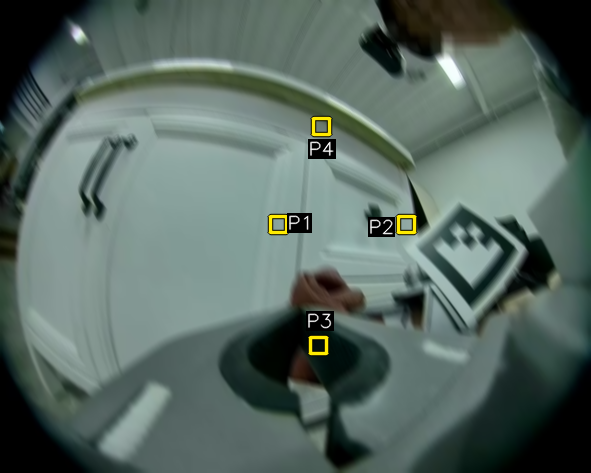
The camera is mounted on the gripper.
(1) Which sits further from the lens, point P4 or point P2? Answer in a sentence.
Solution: Point P2 is further away.
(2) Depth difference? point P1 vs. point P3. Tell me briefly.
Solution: About 9.3 centimetres further away.
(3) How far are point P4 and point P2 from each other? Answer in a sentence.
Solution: It's about 30.5 centimetres.
